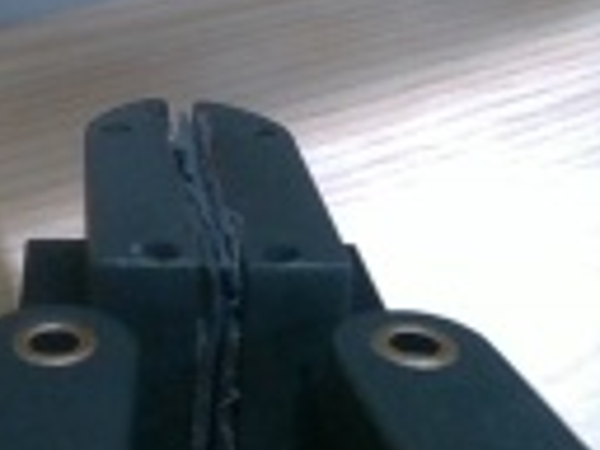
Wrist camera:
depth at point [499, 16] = 20.2 centimetres
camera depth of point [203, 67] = 17.9 centimetres
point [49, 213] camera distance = 15.7 centimetres
